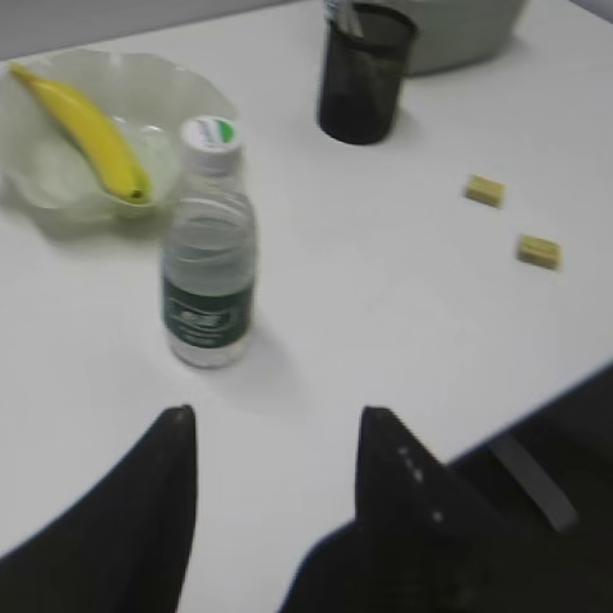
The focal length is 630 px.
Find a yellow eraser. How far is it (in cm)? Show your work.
Pixel: (482, 190)
Edges: (468, 185), (502, 196)
Apparent span = √((502 − 468)² + (196 − 185)²) = 36 px
Real span ≈ 3.0 cm
Distance from the camera = focal length × real span / apparent span = 630 × 3.0 / 36 = 52.5 cm
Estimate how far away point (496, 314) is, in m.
0.47
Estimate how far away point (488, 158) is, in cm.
60.7
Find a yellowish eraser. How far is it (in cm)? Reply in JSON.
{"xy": [538, 252], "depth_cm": 51.2}
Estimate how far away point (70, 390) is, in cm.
40.0
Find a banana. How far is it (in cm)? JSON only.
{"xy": [118, 169], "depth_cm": 47.6}
